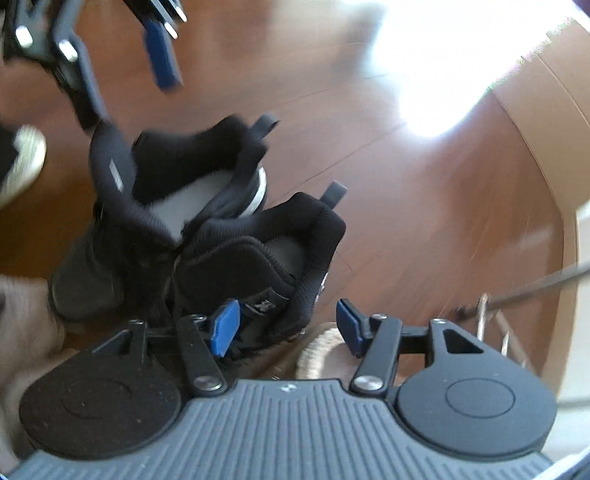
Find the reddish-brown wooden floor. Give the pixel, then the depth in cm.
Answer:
(424,229), 37.6 cm

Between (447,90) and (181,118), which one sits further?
(447,90)

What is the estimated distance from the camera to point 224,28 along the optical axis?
41.7 centimetres

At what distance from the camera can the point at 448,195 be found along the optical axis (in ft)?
1.387

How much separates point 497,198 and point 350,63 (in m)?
0.439

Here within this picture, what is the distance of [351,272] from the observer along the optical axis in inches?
12.44

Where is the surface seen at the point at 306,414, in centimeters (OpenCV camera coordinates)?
(0.3, 3.7, 5.1)

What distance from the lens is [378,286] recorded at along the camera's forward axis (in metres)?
0.321

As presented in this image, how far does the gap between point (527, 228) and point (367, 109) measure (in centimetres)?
51.3

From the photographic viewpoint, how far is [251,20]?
454 mm

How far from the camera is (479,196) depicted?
18.12 inches

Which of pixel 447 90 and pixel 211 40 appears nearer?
pixel 211 40

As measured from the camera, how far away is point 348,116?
0.410 metres

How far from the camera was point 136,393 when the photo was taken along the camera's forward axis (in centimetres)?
5.1

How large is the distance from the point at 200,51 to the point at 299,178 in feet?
1.020

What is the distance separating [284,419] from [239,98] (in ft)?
1.326

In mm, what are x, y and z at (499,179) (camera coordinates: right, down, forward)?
(504, -155, 522)

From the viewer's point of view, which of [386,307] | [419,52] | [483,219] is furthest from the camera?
[419,52]
